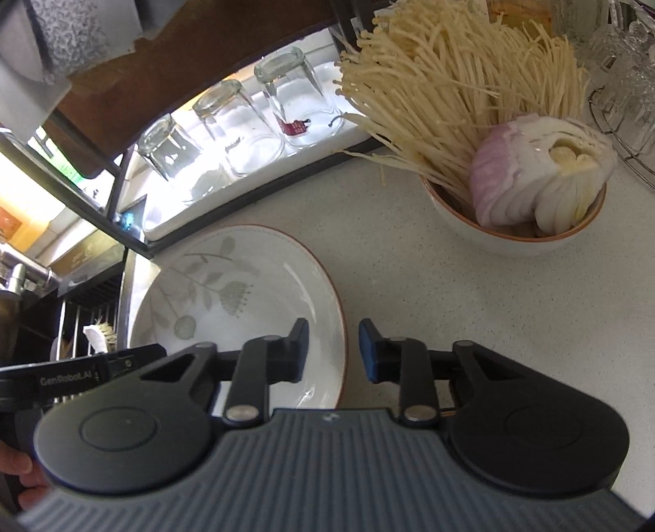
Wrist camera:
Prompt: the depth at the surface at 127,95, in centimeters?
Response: 21.7 cm

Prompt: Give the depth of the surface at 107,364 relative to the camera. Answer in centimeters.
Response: 14.1 cm

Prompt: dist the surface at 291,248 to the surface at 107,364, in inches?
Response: 5.8 in

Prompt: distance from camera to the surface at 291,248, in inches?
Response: 7.7 in

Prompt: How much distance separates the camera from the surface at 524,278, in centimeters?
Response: 17.2 cm

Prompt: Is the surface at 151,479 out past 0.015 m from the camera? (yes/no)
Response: yes

